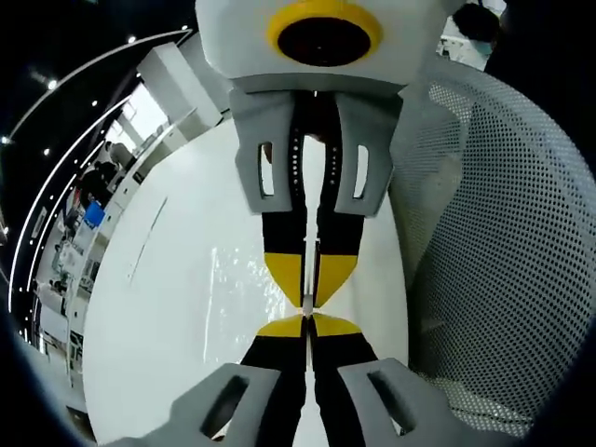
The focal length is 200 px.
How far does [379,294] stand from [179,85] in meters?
4.587

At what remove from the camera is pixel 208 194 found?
1.330ft

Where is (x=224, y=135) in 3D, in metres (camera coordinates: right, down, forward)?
(-0.289, -0.329, 0.628)

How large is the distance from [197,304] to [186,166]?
0.565 m

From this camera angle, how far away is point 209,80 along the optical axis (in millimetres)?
3250

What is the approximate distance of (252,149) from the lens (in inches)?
3.31

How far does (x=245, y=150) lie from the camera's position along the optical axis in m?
0.084

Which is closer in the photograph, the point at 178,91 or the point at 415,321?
the point at 415,321

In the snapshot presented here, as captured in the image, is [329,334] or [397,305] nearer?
[329,334]

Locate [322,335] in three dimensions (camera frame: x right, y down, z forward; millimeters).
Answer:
(9, 53, 85)

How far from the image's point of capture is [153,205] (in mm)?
551

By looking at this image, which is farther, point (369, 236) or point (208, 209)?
point (208, 209)

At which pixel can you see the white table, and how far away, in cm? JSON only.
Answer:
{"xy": [159, 318], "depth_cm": 25.2}

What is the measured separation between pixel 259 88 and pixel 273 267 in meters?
0.097

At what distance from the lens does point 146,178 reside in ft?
3.002

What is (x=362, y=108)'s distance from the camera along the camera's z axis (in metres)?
0.075

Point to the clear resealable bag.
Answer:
[231,279]

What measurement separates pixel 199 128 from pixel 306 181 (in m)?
4.287

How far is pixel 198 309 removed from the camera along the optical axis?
23.6 centimetres
